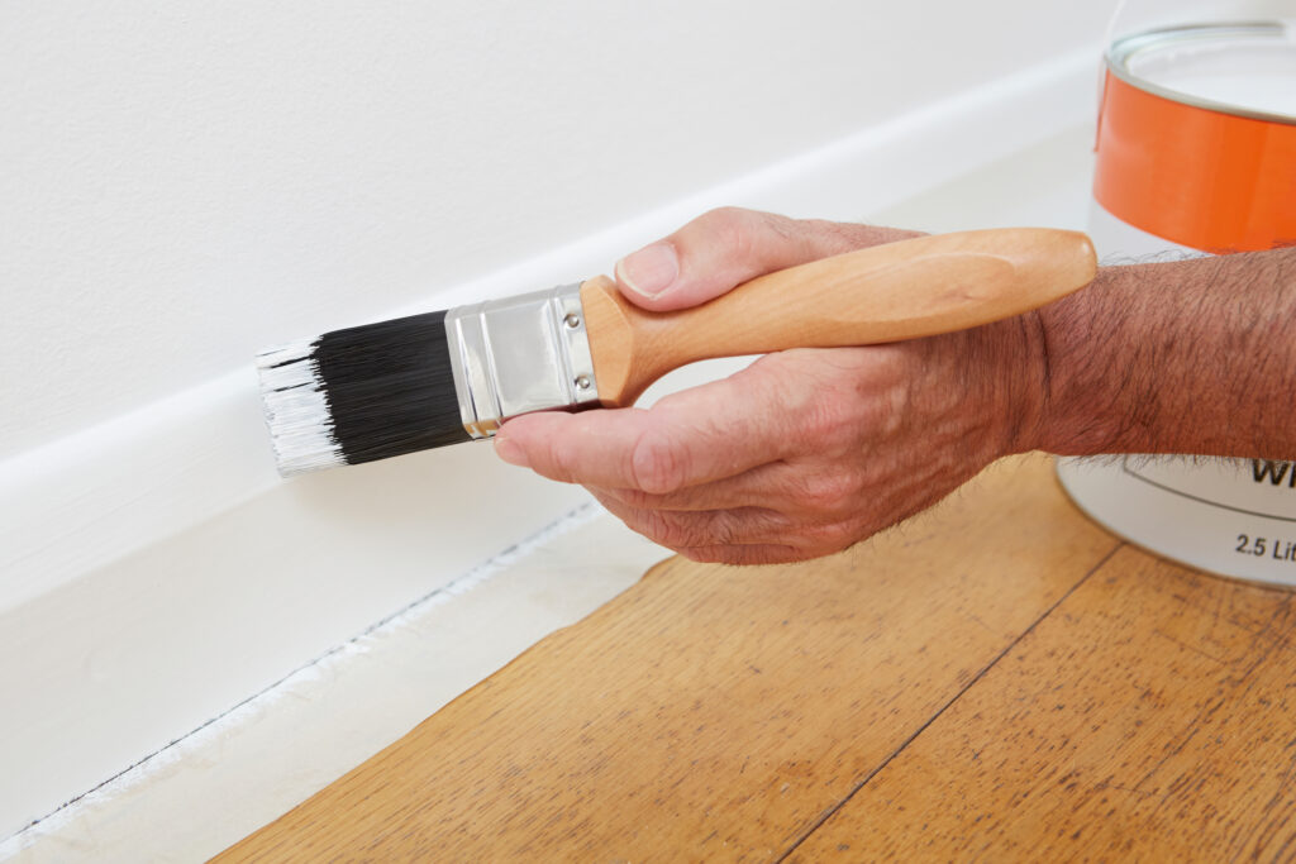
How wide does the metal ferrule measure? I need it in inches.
1.6
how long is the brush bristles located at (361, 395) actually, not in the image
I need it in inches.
2.2
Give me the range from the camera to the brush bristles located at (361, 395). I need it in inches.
18.0
